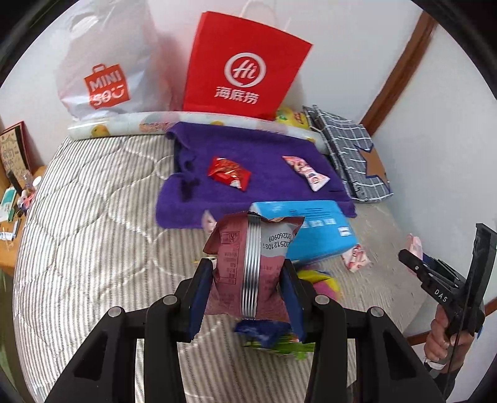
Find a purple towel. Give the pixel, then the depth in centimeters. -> (264, 173), 36.1 cm
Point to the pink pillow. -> Not in the image
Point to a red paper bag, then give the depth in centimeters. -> (242, 66), 30.5 cm
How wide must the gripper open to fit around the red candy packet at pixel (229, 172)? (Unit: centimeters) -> 4.1
